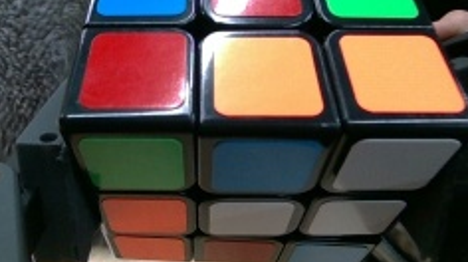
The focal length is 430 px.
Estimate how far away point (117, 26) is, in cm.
7.9
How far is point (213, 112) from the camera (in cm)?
6.8
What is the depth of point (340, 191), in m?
0.080
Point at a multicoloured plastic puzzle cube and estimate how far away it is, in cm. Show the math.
Location: (266, 116)
Edges: (69, 79), (462, 95)
Span in pixels = sqrt((462 - 69)^2 + (95 - 79)^2) = 393 px
True span ≈ 6.5 cm
Distance from the camera = focal length * true span / span in pixels = 430 * 6.5 / 393 = 7.1 cm
